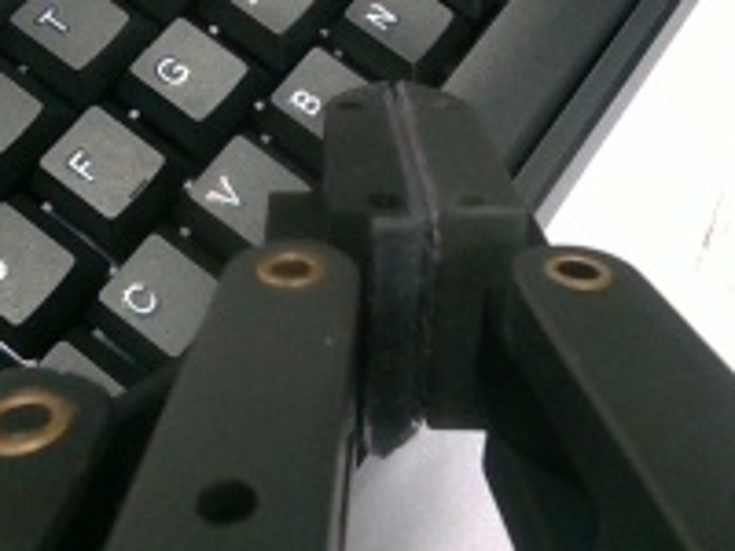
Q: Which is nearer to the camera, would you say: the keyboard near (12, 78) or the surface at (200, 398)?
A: surface at (200, 398)
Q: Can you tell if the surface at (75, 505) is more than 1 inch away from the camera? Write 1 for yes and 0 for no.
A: 1
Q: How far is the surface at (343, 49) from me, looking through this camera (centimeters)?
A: 12.2
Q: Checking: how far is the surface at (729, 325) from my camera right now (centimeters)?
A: 13.9
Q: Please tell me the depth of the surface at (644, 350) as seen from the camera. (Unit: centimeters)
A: 6.9
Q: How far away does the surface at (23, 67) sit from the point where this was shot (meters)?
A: 0.117
